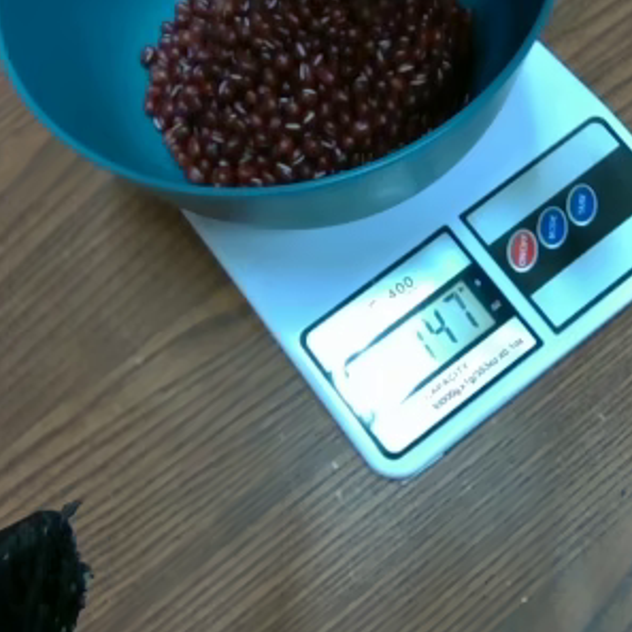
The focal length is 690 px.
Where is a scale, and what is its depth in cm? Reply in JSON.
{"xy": [424, 303], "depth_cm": 24.8}
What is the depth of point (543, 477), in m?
0.244
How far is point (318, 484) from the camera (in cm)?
24.8
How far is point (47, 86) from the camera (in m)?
0.200
